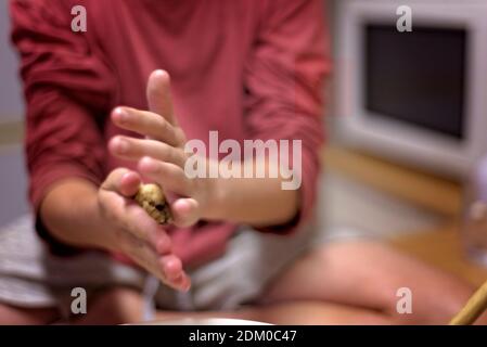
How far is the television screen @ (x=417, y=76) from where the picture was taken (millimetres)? 2041 millimetres
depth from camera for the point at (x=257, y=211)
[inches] 61.8 inches
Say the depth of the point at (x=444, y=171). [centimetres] 216.8 centimetres
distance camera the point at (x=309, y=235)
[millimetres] 1788 millimetres
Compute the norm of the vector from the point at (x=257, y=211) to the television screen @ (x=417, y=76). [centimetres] 64.3 centimetres
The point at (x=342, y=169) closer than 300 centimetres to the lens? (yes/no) yes
